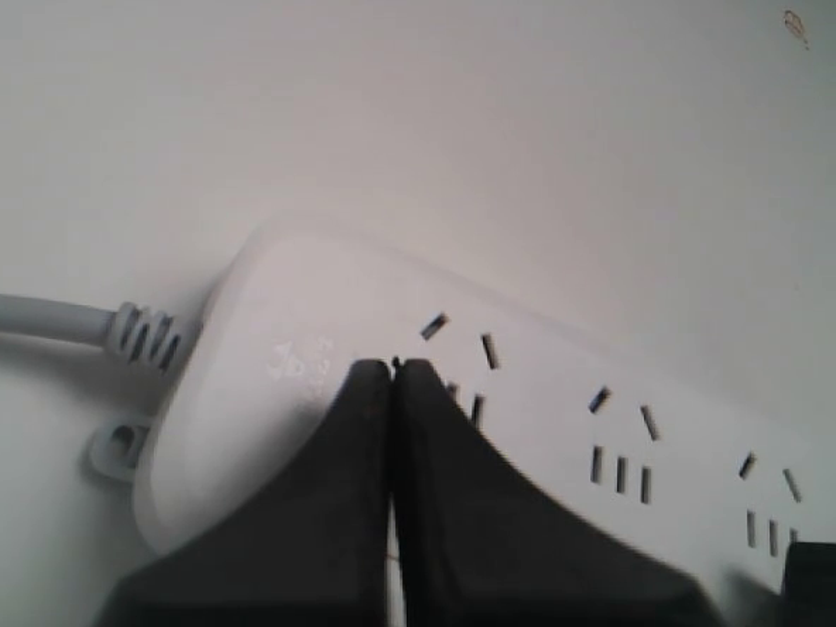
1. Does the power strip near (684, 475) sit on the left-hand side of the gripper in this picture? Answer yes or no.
No
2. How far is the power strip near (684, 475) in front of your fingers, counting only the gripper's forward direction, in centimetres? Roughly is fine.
3 centimetres
